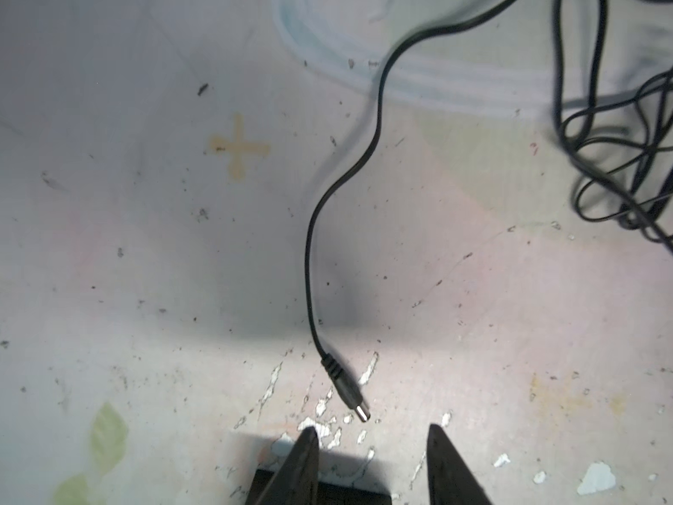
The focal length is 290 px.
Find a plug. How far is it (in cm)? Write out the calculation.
Position in the image: (348, 388)
Endpoints: (325, 355), (368, 419)
Apparent span = √((368 − 325)² + (419 − 355)²) = 77 px
Real span ≈ 3.6 cm
Depth = focal length × real span / apparent span = 290 × 3.6 / 77 = 13.6 cm
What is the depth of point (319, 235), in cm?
12.6
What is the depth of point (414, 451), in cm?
14.2
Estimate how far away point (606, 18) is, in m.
0.123
